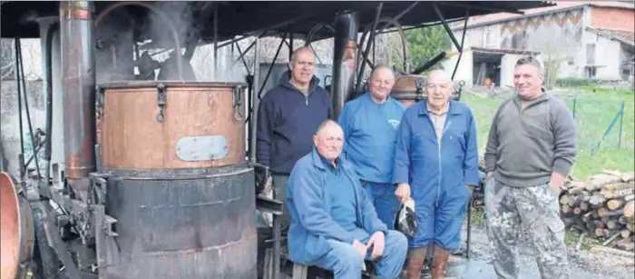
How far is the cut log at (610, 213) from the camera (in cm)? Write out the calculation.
Endpoints: (597, 212), (623, 212)
Real span ≈ 34.3 cm
Apparent span = 623 - 597 = 26 px
Focal length ≈ 580 px
Distance from the camera = focal length × real span / apparent span = 580 × 34.3 / 26 = 765.2 cm
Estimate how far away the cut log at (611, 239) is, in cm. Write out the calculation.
Endpoints: (602, 245), (621, 231)
Real span ≈ 29.7 cm
Apparent span = √((621 - 602)² + (245 - 231)²) = 24 px
Distance from the camera = focal length × real span / apparent span = 580 × 29.7 / 24 = 717.8 cm
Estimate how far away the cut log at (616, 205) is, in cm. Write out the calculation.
Endpoints: (606, 204), (624, 203)
Real span ≈ 23.8 cm
Apparent span = √((624 - 606)² + (204 - 203)²) = 18 px
Distance from the camera = focal length × real span / apparent span = 580 × 23.8 / 18 = 766.9 cm
